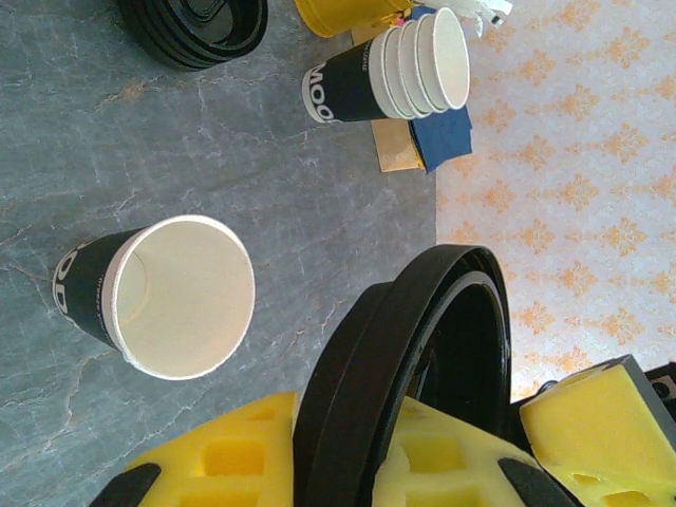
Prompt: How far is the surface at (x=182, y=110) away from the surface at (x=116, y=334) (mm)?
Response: 214 mm

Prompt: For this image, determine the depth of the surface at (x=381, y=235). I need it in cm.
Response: 59.9 cm

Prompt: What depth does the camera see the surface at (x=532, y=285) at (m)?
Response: 0.716 m

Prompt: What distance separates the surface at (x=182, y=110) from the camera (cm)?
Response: 33.7 cm

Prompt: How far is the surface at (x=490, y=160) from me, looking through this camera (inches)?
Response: 29.3 in

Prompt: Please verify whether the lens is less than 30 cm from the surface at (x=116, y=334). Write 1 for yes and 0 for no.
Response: 1

